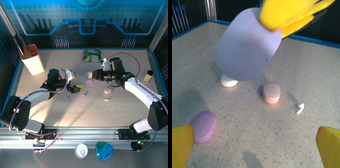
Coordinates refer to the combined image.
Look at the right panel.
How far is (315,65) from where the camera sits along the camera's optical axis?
470 millimetres

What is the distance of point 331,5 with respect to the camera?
0.56m

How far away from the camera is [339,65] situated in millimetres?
482

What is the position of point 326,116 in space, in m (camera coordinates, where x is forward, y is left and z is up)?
(0.312, -0.160, -0.075)

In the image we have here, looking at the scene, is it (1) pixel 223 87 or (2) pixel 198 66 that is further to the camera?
(2) pixel 198 66

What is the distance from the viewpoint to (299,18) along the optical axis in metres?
0.11

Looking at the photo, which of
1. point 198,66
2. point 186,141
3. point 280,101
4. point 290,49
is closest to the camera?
point 186,141

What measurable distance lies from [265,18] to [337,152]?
0.305ft

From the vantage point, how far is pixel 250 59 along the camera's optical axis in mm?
100

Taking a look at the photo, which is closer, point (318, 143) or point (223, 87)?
point (318, 143)

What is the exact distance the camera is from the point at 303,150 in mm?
251

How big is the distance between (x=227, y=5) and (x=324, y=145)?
78.8 cm

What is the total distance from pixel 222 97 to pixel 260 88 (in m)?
0.10

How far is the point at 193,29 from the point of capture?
0.64m

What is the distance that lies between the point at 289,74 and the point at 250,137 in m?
0.24

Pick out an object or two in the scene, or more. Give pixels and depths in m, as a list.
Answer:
- lilac charging case (246, 45): 0.099 m

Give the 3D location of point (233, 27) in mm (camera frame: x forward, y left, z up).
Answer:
(99, 17, 42)

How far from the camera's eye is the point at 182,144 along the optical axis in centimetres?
7.9
